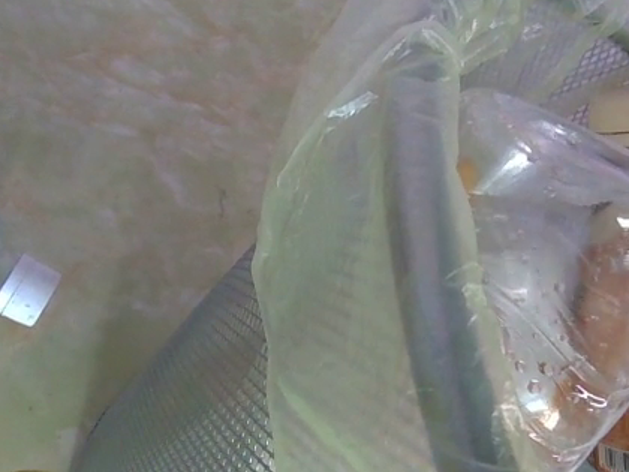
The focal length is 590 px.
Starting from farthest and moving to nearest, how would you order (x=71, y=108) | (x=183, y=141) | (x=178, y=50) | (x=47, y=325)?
1. (x=178, y=50)
2. (x=183, y=141)
3. (x=71, y=108)
4. (x=47, y=325)

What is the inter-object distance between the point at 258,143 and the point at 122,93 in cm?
11.1

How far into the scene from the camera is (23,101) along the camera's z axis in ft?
1.259

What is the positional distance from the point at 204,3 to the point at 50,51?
167mm

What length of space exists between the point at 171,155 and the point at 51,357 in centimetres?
17.2

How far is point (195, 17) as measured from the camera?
521 millimetres

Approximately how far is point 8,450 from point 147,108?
0.826ft

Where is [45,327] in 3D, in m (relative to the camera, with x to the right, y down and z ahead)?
(-0.146, 0.050, 0.323)

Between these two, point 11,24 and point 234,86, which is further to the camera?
point 234,86

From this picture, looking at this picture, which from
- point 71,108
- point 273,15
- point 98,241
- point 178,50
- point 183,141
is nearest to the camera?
point 98,241

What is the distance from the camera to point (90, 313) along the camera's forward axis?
0.341 m

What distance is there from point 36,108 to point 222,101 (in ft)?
0.486

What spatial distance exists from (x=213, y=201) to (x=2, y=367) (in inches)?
7.21

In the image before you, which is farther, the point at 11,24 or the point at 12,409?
the point at 11,24

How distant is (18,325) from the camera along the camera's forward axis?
1.035 feet

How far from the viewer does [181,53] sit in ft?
1.607

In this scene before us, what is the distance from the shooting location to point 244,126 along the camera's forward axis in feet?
1.616

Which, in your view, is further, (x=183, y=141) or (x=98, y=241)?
(x=183, y=141)

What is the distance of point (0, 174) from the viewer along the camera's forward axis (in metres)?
0.352

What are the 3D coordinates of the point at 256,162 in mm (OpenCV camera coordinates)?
(-46, -58, 481)

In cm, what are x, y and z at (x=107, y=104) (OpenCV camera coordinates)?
(-14.2, -9.0, 42.1)

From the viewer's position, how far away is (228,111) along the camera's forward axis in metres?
0.489

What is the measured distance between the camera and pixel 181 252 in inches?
15.69
